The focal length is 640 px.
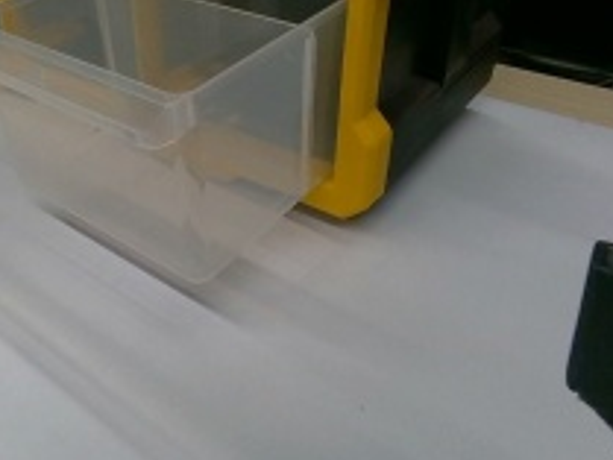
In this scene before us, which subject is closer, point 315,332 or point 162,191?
point 162,191

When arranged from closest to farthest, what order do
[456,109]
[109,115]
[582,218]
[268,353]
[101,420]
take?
[109,115] → [101,420] → [268,353] → [582,218] → [456,109]

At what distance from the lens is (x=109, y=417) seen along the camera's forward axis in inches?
8.24

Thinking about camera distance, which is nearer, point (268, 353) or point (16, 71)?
point (16, 71)

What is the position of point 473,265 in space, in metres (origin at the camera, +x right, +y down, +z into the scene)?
(0.067, 0.014, 0.281)

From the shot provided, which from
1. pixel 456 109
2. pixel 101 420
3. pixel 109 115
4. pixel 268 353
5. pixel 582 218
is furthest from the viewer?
pixel 456 109

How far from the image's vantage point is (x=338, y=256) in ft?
0.92

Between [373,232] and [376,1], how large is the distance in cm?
10.3

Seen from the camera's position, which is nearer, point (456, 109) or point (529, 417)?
point (529, 417)

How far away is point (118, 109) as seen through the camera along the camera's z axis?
0.18m

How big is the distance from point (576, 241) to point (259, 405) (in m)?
0.16

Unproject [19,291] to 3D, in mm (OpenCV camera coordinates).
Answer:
(-120, 26, 251)

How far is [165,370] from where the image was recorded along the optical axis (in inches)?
8.93

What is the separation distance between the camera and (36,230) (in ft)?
0.92

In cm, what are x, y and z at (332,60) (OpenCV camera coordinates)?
(0.9, -6.4, 24.5)

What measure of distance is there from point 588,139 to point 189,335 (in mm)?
241

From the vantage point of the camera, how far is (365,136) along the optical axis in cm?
26.3

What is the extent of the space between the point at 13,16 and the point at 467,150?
0.23m

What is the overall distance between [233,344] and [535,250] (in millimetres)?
137

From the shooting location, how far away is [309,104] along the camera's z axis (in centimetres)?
24.5

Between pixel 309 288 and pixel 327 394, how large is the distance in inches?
2.01

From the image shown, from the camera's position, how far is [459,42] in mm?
306

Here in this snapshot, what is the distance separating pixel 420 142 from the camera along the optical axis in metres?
0.31
